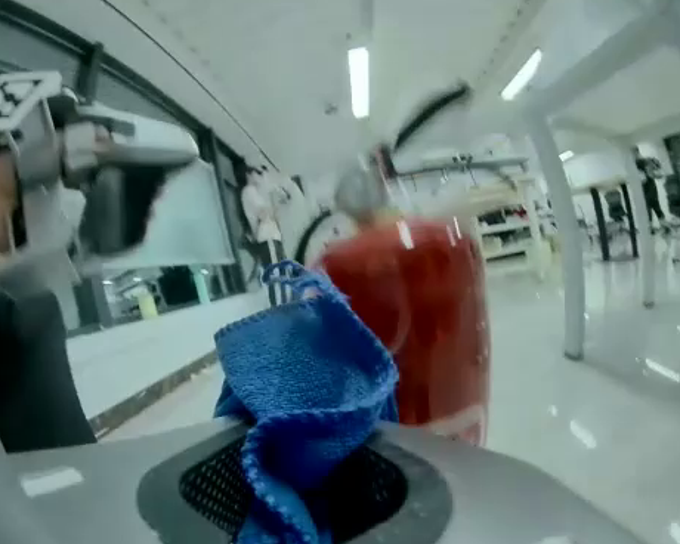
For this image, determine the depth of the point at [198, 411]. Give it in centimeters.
It's about 63.3 centimeters away.
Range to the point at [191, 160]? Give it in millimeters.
Estimated at 167 millimeters.
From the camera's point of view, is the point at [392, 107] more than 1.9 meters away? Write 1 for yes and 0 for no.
1
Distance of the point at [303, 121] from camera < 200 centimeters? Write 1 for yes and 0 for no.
0
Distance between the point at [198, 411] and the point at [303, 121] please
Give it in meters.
3.803 meters
